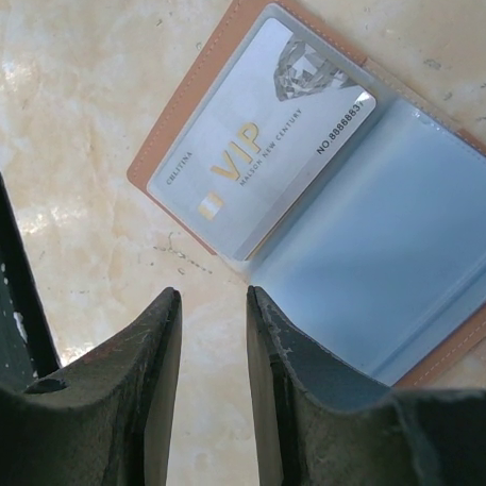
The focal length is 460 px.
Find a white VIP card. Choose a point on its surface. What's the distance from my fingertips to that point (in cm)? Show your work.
Where the fingertips would meet: pixel (213, 297), depth ~ 14.9 cm
White VIP card: pixel (286, 107), depth ~ 18.0 cm
Forward = object depth - fingertip depth = 18.0 - 14.9 = 3.1 cm
Right of the fingertips ~ 2.8 cm
Down from the fingertips ~ -7.0 cm
Straight-line distance = sqrt(forward**2 + right**2 + down**2) = sqrt(3.1**2 + 2.8**2 + (-7.0)**2) = 8.2 cm
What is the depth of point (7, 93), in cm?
24.3
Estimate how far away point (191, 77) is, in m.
0.20
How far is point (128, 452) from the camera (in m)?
0.06
